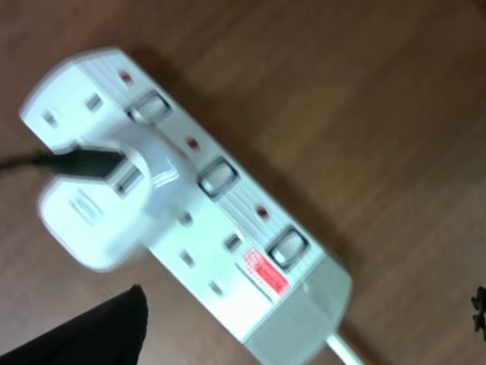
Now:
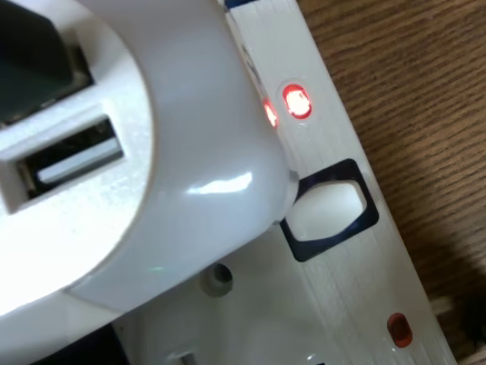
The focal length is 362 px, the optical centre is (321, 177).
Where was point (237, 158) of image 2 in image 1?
[168, 161]
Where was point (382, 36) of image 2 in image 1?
[225, 105]
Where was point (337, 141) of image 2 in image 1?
[213, 153]
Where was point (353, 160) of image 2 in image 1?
[222, 157]
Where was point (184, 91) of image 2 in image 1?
[148, 149]
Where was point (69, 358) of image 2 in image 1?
on the gripper
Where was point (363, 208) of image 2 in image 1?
[232, 173]
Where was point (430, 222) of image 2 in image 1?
[274, 173]
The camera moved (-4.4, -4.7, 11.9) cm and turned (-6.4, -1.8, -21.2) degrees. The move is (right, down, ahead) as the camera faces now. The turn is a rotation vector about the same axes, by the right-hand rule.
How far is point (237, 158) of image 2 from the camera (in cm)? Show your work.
In image 1: (168, 161)
Lens distortion: small
Without the rotation = (168, 161) rotated by (6.4, 1.8, 21.2) degrees = (202, 69)
Shift in y = 69 - 158 = -89 px
Pixels from centre = 69 - 177 = -108 px
Depth = (focal length · move down - pixels from centre · move ahead) / shift = (362 · (-4.7) - (-108) · 11.9) / (-89) = (-1701.4 - (-1285.2)) / (-89) = -416.2 / (-89) = 4.7 cm
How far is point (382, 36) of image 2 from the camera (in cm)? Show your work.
In image 1: (225, 105)
Lens distortion: small
Without the rotation = (225, 105) rotated by (6.4, 1.8, 21.2) degrees = (275, 34)
Shift in x = 275 - 382 = -107 px
Pixels from centre = 275 - 321 = -46 px
Depth = (focal length · move right - pixels from centre · move ahead) / shift = (362 · (-4.4) - (-46) · 11.9) / (-107) = (-1592.8 - (-547.4)) / (-107) = -1045.4 / (-107) = 9.8 cm
